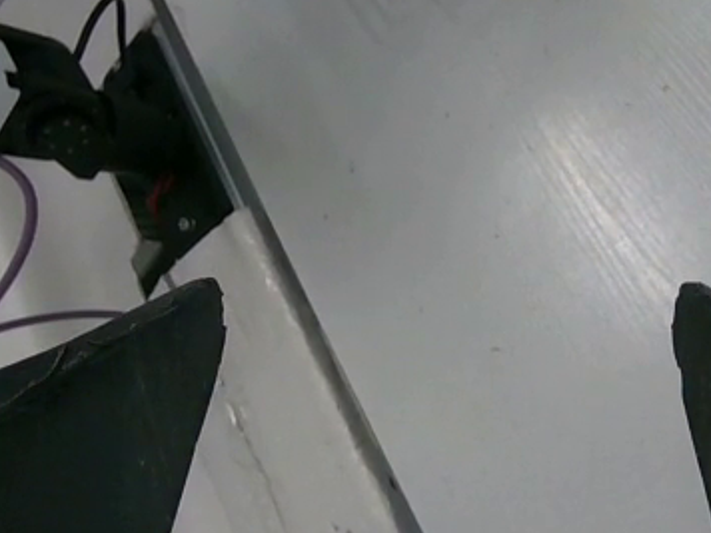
What is the distance between the camera and point (84, 480)?
107 millimeters
What is the distance between the camera and point (10, 394)?
98 millimeters
What is the distance between the camera and point (236, 132)?
621 millimeters
What is the distance between the camera and point (72, 306)?
765 millimeters
What is the distance between the camera and point (332, 12)?
557 millimeters
What is the distance between the camera and point (280, 138)?
589 millimeters
What's the z-distance of point (254, 330) from the camera?
593 millimeters
